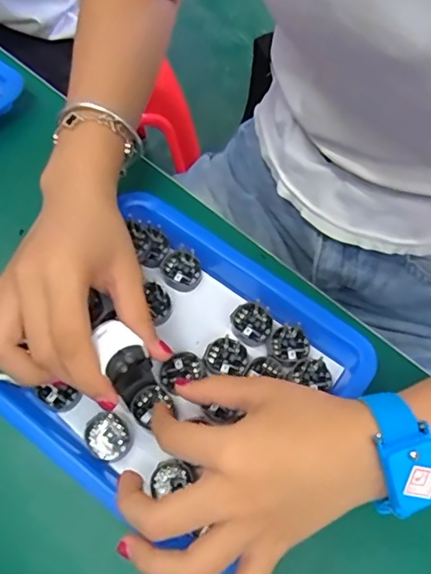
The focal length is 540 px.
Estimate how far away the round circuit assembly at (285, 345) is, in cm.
36.2
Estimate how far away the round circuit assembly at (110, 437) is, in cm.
33.0
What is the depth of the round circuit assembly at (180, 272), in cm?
38.3
